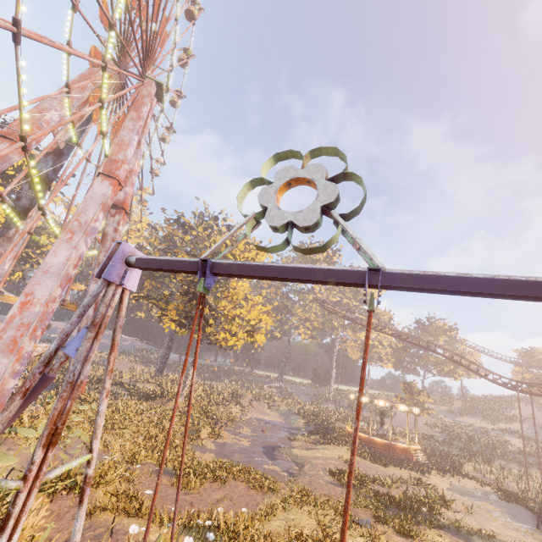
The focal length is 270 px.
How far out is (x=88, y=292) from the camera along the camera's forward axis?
22.0m

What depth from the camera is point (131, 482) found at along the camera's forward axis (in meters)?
10.6

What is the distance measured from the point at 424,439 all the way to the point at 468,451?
530 cm

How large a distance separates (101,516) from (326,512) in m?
8.64

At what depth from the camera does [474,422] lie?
51.7 meters

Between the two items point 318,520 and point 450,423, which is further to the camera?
point 450,423

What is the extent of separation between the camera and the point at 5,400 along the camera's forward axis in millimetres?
10664

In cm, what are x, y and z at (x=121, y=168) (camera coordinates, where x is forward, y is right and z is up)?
(1916, -1057, 721)

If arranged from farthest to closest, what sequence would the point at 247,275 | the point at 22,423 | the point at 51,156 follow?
the point at 51,156
the point at 22,423
the point at 247,275

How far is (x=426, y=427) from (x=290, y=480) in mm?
41890

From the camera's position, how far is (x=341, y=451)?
24.7 metres

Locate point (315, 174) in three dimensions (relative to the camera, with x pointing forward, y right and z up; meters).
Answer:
(2.48, 0.41, 0.89)

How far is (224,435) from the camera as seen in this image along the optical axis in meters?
23.6

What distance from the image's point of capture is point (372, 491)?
16.1m

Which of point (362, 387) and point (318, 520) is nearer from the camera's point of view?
point (362, 387)

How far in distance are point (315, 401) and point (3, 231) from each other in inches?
2123

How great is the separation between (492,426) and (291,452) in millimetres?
48895

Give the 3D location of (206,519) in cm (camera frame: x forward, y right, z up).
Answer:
(884, -211, -811)

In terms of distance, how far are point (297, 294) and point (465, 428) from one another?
3997 centimetres

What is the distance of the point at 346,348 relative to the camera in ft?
230

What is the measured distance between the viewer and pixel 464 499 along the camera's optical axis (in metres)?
18.8

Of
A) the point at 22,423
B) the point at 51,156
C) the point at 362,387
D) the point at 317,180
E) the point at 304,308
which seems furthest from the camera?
the point at 304,308
